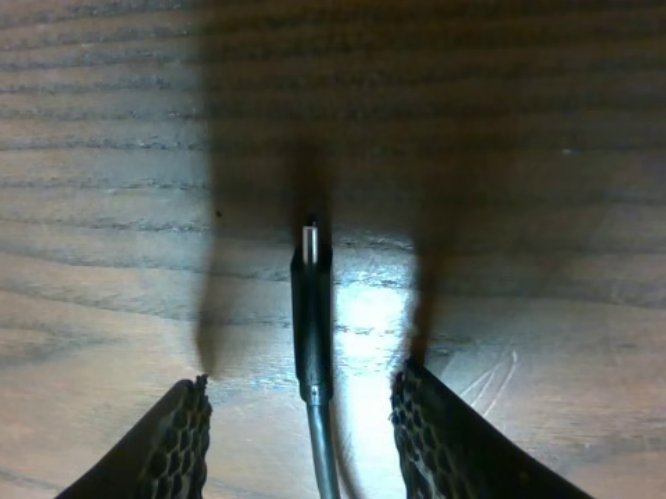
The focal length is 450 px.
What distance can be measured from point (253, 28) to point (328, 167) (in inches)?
0.89

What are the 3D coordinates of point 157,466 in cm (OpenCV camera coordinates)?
(-3.0, 3.7, 7.3)

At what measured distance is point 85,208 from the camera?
7.8cm

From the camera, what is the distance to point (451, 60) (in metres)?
0.062

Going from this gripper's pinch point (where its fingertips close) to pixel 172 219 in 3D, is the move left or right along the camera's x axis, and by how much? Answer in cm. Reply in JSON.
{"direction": "left", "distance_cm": 1.9}

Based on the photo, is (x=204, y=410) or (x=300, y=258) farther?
(x=204, y=410)

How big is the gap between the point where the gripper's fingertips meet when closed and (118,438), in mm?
55

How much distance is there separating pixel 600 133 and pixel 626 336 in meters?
0.040

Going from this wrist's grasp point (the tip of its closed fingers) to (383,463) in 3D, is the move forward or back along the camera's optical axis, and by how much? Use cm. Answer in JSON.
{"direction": "forward", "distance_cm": 1.8}

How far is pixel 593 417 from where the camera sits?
0.098m

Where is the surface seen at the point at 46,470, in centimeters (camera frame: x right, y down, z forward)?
(-8.8, 6.8, 13.0)

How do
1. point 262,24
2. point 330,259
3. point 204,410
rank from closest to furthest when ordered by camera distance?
point 262,24 < point 330,259 < point 204,410

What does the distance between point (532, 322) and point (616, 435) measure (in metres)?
0.038

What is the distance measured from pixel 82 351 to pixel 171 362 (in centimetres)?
2.2

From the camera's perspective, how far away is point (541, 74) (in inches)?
2.46

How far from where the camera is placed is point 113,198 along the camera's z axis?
76 millimetres

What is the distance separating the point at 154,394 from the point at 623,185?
0.102m

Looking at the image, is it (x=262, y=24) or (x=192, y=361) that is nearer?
(x=262, y=24)

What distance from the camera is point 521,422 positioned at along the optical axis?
100 mm

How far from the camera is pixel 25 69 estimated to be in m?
0.065

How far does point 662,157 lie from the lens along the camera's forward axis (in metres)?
0.067

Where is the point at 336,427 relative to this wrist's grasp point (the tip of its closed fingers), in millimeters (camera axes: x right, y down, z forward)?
(11, 8, 12)

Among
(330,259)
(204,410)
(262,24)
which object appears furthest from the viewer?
(204,410)

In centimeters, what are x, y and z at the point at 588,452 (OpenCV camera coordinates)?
(5.5, 4.4, 10.4)

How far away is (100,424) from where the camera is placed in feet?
0.373
